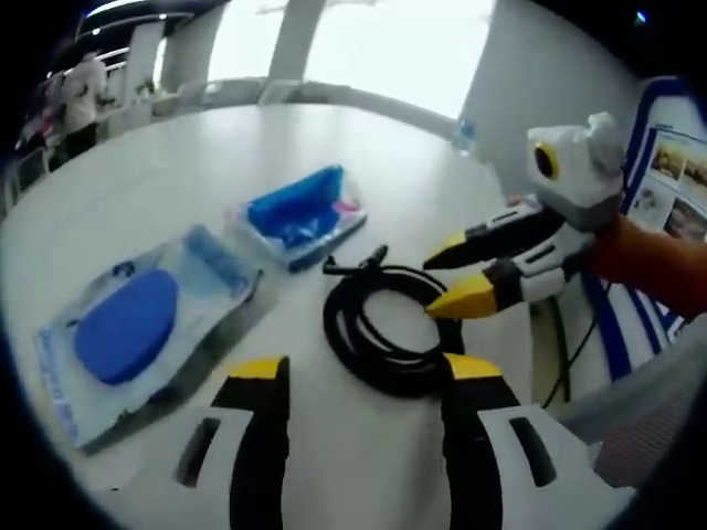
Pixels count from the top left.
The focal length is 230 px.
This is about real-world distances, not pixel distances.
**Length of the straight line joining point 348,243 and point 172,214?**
20.4 centimeters.

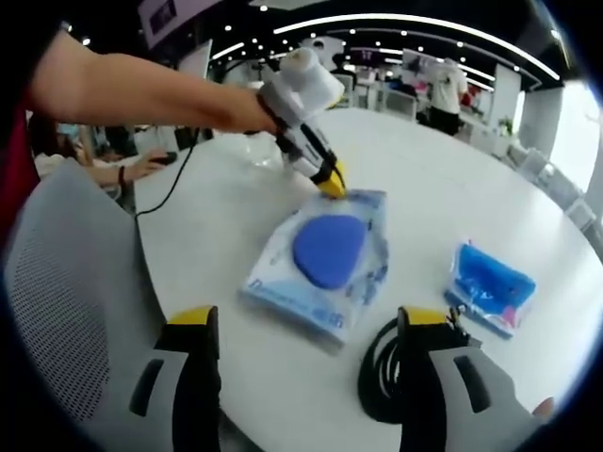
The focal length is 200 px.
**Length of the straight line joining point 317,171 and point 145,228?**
29.7 centimeters.

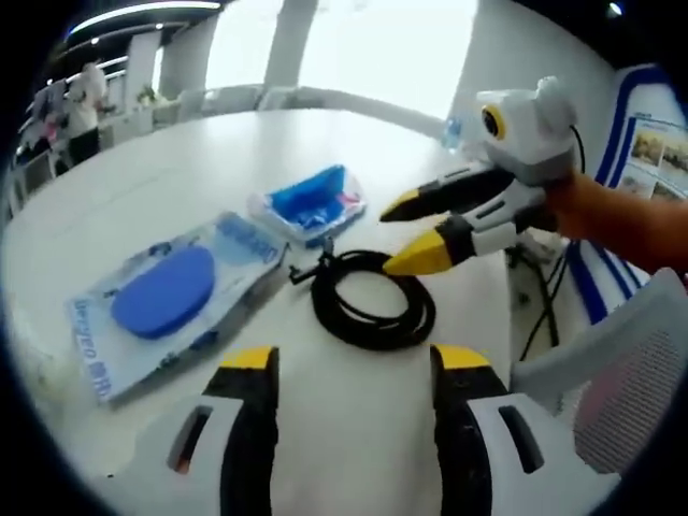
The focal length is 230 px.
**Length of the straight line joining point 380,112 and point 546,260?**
200.0 centimeters.

